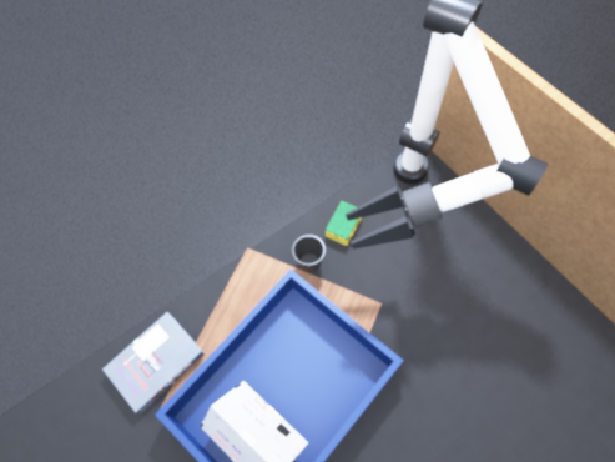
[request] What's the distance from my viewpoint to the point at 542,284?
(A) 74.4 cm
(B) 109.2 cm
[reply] (B)
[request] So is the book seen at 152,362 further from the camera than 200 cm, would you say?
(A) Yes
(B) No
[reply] (B)
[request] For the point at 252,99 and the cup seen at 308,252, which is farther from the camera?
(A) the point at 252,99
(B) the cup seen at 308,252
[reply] (A)
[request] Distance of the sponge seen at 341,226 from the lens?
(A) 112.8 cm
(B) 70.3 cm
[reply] (A)
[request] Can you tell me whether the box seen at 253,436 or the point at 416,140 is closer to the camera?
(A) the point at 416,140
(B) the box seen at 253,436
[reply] (B)
